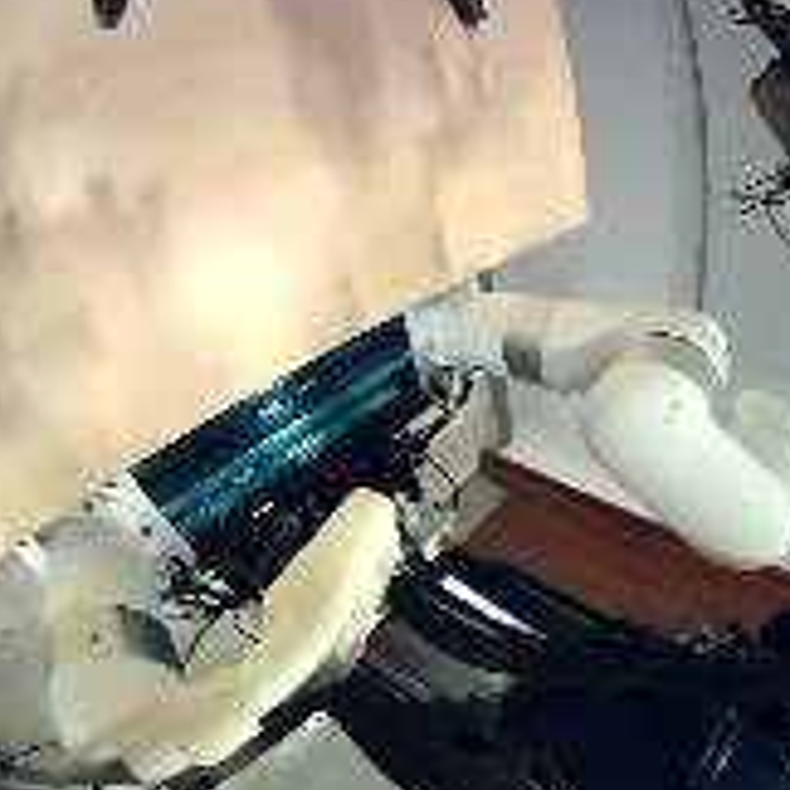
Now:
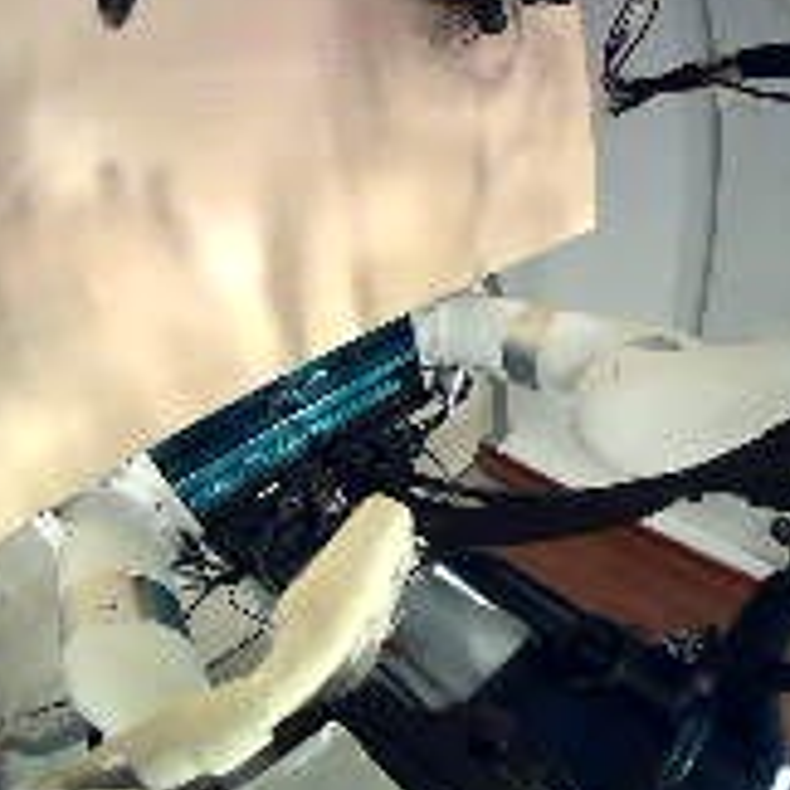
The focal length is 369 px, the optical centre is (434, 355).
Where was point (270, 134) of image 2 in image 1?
[245, 131]
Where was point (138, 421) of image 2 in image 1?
[119, 441]
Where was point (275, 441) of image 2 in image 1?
[268, 456]
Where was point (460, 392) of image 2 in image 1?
[461, 395]
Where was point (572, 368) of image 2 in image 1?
[576, 363]
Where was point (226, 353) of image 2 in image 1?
[208, 364]
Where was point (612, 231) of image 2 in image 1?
[609, 224]
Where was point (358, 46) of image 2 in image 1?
[334, 39]
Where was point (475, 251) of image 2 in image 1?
[462, 250]
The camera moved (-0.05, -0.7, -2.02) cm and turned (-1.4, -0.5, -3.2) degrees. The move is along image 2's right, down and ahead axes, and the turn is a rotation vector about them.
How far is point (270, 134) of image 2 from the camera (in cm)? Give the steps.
Same point in image 1: (245, 131)
Lens distortion: too large to triangulate
Estimated depth ≈ 24.3 cm
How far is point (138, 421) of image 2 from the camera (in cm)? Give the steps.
Same point in image 1: (119, 441)
Lens distortion: too large to triangulate
Estimated depth ≈ 23.2 cm
